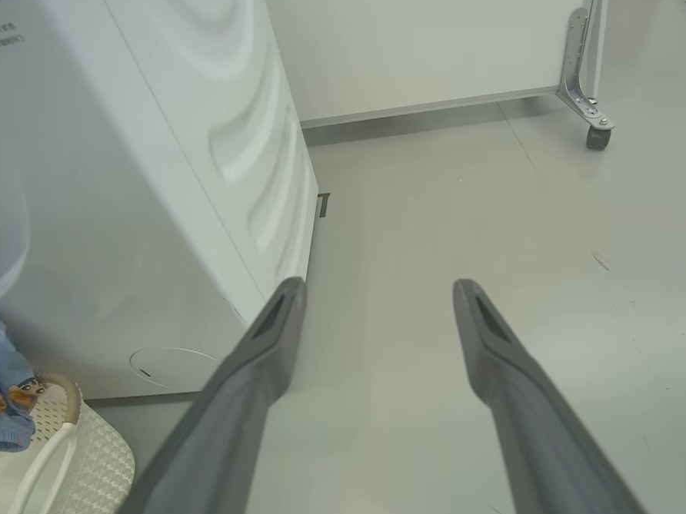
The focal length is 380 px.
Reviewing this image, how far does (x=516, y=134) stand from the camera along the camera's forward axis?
0.865 m

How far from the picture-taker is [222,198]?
1.210 feet

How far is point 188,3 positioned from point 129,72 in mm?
132

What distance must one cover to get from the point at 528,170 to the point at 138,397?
80.1 centimetres

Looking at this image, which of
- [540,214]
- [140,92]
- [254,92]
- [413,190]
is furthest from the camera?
[413,190]

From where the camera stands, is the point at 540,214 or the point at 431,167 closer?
the point at 540,214

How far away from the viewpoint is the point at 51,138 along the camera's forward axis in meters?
0.246

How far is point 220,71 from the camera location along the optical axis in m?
0.388

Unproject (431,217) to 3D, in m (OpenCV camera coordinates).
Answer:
(0.164, -0.077, 0.710)

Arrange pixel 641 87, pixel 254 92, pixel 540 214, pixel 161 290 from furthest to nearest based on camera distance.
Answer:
pixel 641 87, pixel 540 214, pixel 254 92, pixel 161 290

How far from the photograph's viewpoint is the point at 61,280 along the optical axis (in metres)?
0.342

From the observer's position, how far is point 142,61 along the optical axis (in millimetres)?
269

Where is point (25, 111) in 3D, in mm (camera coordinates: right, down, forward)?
(-198, -91, 233)

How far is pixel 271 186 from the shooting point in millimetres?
504

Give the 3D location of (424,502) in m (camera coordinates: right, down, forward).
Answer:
(0.085, 0.259, 0.392)

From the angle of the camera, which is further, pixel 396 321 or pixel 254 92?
pixel 396 321

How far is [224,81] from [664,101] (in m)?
1.059

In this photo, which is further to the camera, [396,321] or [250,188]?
[396,321]

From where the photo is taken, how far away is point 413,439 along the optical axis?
44.0 centimetres

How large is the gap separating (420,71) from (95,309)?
0.750 meters

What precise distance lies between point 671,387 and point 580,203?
35.8 centimetres

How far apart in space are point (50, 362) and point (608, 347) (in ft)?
2.260

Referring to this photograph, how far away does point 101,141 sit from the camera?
24.7 cm
